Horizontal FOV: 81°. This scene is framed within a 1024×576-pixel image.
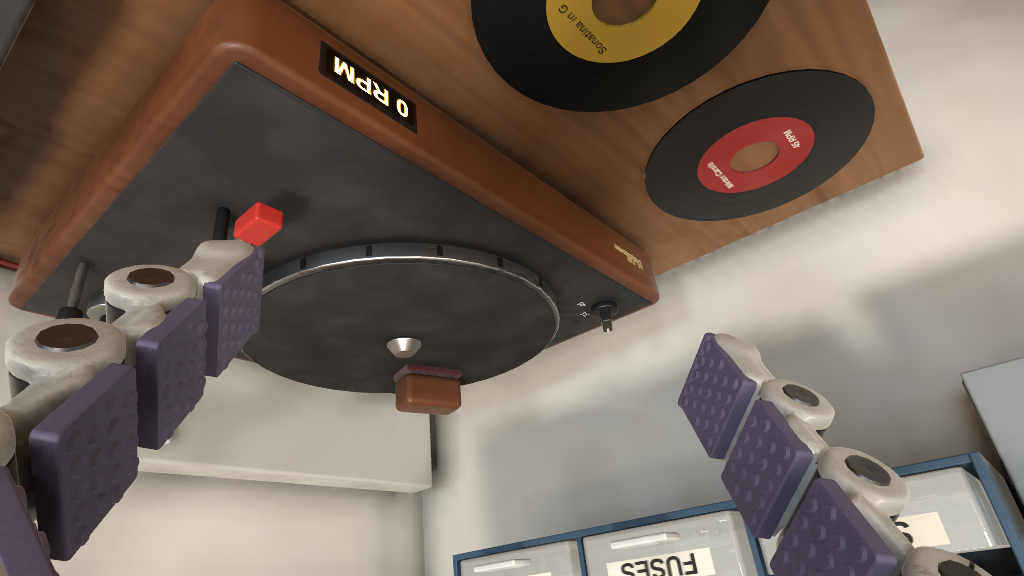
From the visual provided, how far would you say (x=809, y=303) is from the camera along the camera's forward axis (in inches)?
22.18

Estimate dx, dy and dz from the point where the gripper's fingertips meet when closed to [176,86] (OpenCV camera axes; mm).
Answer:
(-160, -112, 149)

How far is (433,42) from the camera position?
35.4 cm

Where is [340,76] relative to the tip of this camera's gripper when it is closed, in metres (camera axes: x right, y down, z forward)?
(-0.084, -0.124, 0.167)

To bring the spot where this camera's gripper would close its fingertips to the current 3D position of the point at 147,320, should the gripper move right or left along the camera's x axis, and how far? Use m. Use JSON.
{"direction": "left", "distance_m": 0.055}

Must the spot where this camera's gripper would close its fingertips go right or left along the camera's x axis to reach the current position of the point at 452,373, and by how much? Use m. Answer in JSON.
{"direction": "left", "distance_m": 0.053}

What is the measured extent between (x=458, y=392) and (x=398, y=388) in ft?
0.19

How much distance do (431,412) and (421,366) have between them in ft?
0.16

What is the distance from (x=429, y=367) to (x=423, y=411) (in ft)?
0.14

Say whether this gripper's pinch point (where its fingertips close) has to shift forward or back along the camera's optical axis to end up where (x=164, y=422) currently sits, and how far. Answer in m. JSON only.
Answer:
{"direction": "back", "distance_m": 0.044}

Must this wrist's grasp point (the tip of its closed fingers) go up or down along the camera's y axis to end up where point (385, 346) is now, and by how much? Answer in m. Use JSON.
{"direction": "down", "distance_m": 0.041}

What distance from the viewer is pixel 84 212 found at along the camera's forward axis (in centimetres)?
36.6

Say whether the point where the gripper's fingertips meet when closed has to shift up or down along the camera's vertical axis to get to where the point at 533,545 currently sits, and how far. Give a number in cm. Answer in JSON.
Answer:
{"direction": "down", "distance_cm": 19.5}

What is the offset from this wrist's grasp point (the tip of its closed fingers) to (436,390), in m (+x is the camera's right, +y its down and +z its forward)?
(-0.067, 0.087, 0.430)

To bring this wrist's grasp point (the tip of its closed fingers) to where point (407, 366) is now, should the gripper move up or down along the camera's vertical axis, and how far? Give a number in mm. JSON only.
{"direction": "down", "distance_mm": 63}

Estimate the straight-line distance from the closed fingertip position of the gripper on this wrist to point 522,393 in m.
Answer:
0.62

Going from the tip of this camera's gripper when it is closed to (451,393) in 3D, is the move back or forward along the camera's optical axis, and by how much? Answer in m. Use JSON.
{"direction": "forward", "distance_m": 0.438}

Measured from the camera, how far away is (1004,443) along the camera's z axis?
342 millimetres

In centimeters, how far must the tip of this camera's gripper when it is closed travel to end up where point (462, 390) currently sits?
69.9

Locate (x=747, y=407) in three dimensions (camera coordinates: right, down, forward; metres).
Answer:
(0.054, 0.027, 0.137)
